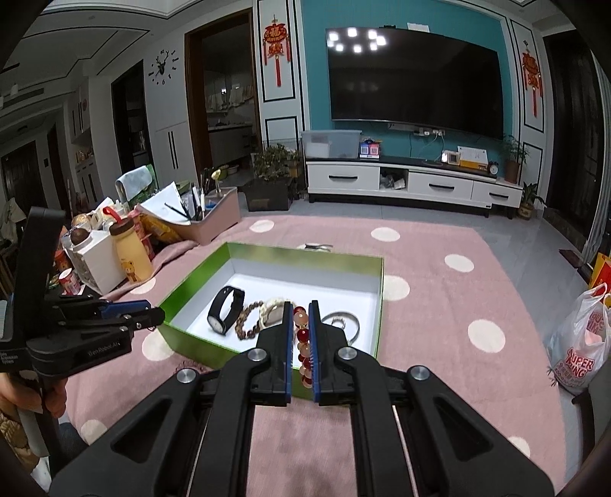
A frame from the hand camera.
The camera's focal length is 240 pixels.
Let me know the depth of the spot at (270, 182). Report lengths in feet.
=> 6.2 feet
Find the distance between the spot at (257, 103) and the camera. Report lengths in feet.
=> 6.4 feet
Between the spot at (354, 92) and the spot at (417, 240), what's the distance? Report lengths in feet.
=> 5.8 feet
